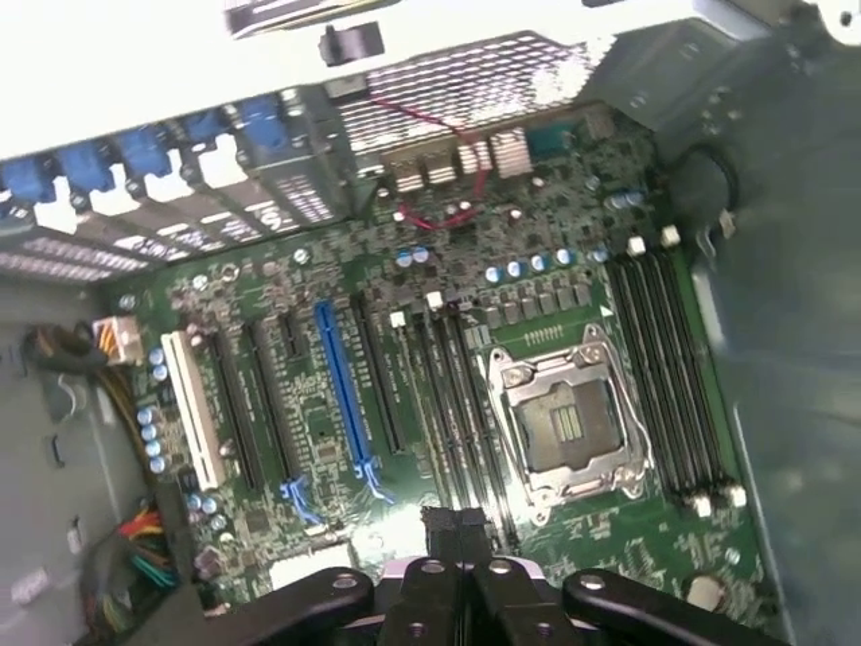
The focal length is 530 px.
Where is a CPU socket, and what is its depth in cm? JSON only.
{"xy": [572, 429], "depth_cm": 30.5}
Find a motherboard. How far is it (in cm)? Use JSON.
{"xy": [371, 369], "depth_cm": 29.4}
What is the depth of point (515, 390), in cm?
29.8
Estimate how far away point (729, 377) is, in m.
0.300
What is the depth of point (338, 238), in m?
0.305
